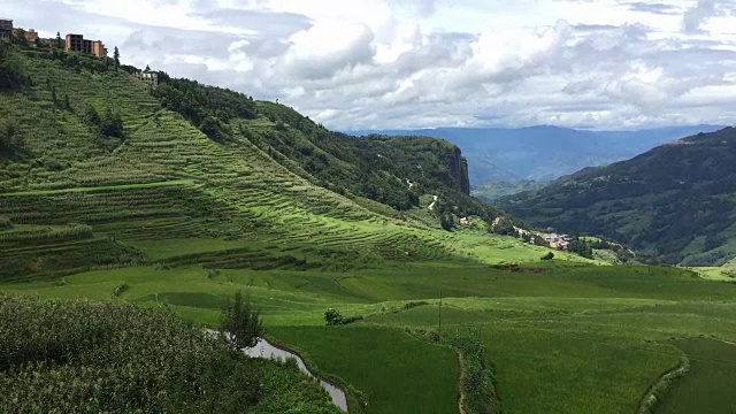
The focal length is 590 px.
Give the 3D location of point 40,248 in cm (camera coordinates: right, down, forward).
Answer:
(-4077, 523, 7388)

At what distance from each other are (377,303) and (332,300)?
223 inches

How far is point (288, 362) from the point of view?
41.9m

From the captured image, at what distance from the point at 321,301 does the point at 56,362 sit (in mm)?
34471

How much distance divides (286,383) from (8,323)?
18.9 meters

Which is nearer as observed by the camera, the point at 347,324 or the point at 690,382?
the point at 690,382

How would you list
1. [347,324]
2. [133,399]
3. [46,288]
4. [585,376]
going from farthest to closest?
[46,288], [347,324], [585,376], [133,399]

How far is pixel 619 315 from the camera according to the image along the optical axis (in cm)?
5903

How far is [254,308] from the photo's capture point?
6012cm

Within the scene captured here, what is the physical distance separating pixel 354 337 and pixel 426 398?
1178 cm

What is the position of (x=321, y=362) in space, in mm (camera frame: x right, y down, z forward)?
(-3375, 11293, 42969)

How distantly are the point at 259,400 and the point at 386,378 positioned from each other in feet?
28.4

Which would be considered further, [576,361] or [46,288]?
[46,288]

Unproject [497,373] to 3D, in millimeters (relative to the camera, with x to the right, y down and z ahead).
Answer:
(8803, 11307, 40344)

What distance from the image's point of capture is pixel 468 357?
42.3 metres

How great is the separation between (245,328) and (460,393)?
1607 cm

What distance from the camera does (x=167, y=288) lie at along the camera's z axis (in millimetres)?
65188

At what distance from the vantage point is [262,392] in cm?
3675

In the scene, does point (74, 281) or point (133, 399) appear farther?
point (74, 281)

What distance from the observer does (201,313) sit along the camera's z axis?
184 ft

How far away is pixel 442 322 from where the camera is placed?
55031mm

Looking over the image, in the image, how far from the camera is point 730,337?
48531mm

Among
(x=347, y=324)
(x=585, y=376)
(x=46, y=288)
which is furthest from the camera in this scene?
(x=46, y=288)
